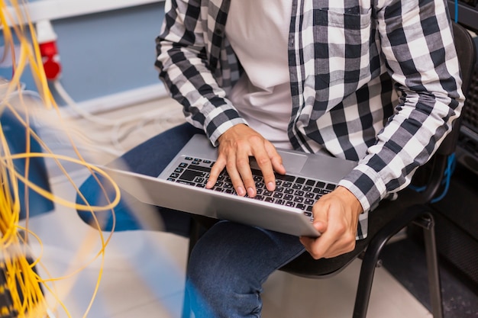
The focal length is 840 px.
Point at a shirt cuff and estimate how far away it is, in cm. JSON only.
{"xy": [365, 186], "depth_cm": 144.3}
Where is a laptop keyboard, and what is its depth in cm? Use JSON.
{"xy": [280, 195], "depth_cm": 146.4}
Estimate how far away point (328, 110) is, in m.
1.552
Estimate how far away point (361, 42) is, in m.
1.484
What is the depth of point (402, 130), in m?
1.464
